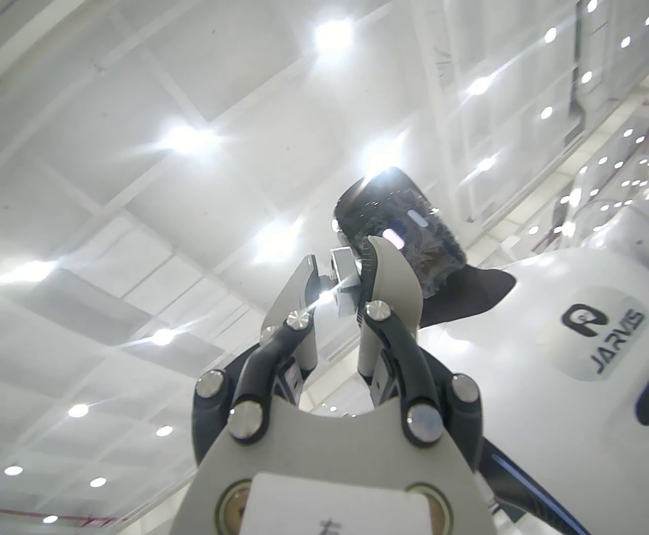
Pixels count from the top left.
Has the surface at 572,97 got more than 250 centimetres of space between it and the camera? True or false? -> True
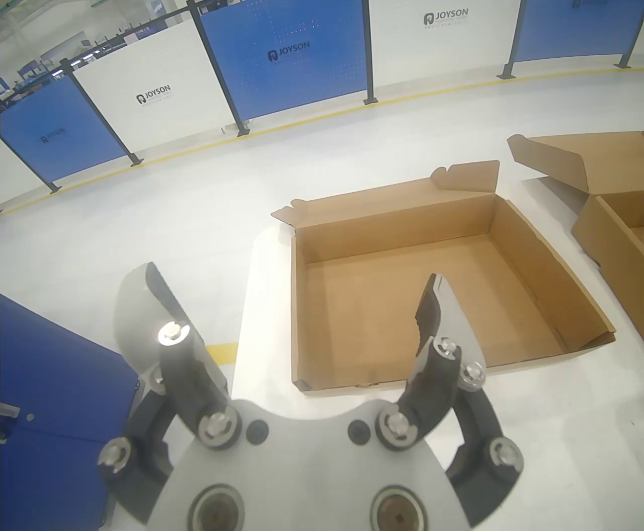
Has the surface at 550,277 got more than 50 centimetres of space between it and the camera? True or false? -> False
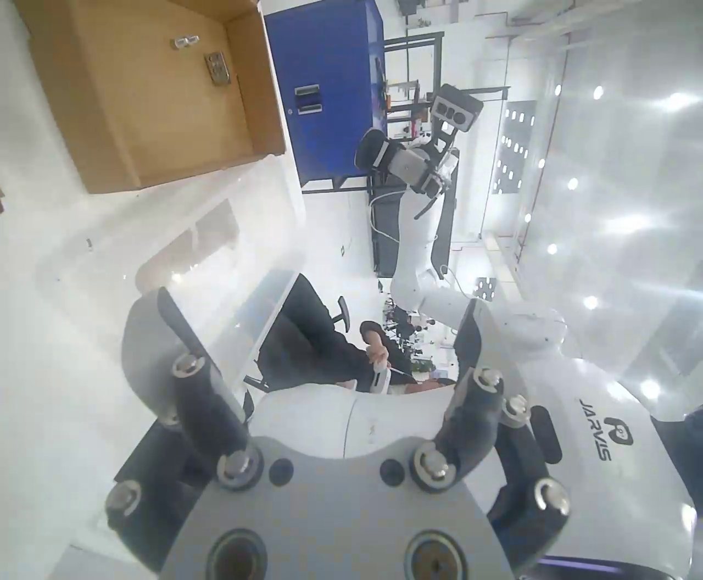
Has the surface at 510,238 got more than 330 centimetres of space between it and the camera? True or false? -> True
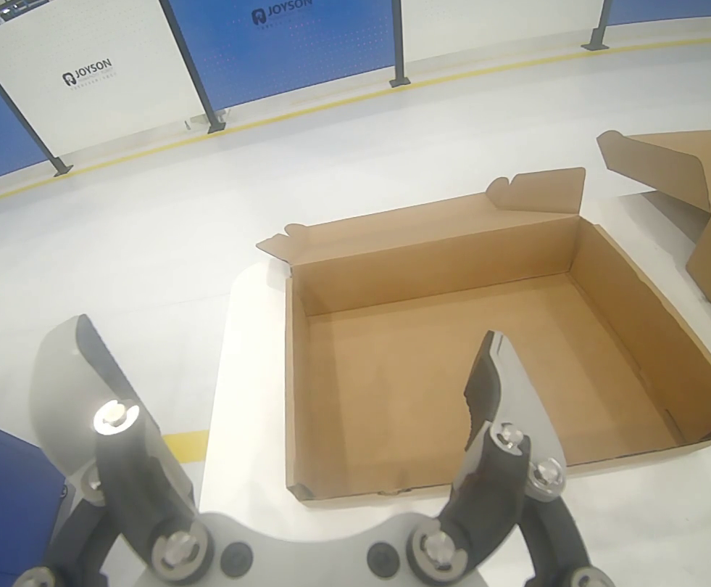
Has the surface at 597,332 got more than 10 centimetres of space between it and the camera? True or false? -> True
